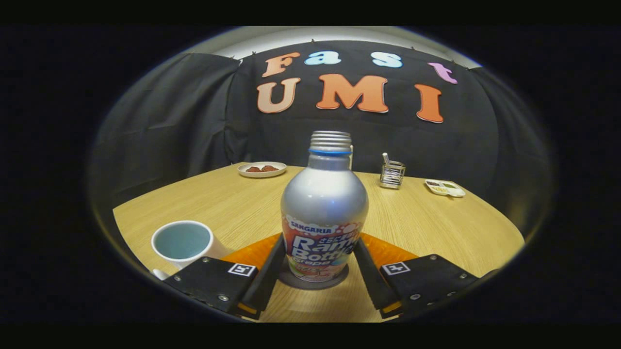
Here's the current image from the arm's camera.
estimated depth of the round dark grey coaster @ (291, 282) = 0.143 m
the surface at (321, 207)/the small white tray @ (445, 187) farther from lens = the small white tray @ (445, 187)
depth gap the round wooden table @ (427, 223) vs the silver bottle @ (324, 208) = 0.165 m
the surface at (404, 149) distance to camera = 0.653 m
measured distance the round dark grey coaster @ (291, 282) to the round wooden table @ (427, 223) = 0.299 m
